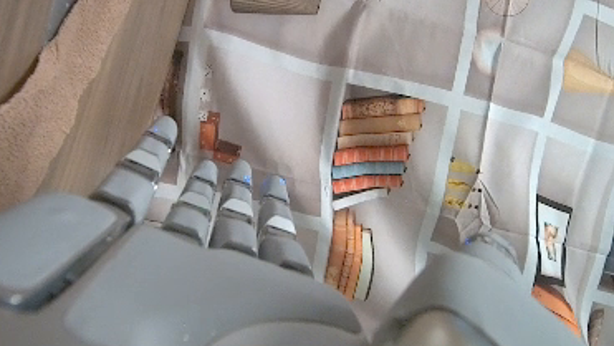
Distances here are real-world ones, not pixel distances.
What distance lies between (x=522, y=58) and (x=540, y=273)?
0.27 m

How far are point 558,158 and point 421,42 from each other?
252mm

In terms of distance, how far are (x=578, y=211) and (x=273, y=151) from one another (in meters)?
0.46

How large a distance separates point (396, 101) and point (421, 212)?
5.76 inches

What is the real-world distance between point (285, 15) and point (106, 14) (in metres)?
0.28

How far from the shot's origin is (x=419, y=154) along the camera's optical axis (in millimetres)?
508

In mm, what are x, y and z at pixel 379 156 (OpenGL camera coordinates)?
(97, 22, -516)

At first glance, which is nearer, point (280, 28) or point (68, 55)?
point (68, 55)

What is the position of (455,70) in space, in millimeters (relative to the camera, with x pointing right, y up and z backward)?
(193, 126, -505)

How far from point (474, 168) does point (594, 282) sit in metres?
0.28

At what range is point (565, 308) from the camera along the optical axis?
0.55 meters

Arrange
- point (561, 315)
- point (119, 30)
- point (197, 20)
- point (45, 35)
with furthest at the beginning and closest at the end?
point (561, 315)
point (197, 20)
point (119, 30)
point (45, 35)

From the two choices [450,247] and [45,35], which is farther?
[450,247]

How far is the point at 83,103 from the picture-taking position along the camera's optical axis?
25.1 cm

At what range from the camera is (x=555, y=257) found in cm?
56.4

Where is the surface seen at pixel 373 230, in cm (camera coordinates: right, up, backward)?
(9.0, -7.5, -53.2)

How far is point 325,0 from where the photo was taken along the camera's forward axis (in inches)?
19.45

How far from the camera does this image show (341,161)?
1.707 ft

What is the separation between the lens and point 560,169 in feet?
1.84

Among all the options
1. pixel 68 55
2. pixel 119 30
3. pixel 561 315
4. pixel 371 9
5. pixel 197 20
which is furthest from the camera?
pixel 561 315

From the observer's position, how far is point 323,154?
0.51 metres

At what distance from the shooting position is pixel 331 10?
1.631ft

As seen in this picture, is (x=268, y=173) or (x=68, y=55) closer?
(x=68, y=55)
